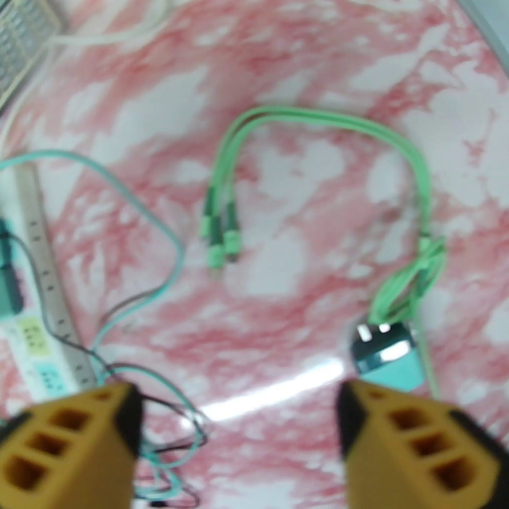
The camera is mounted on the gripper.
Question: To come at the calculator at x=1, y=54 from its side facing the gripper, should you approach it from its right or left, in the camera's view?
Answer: Right.

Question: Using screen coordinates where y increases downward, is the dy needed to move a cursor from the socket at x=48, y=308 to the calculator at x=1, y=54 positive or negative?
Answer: Negative.

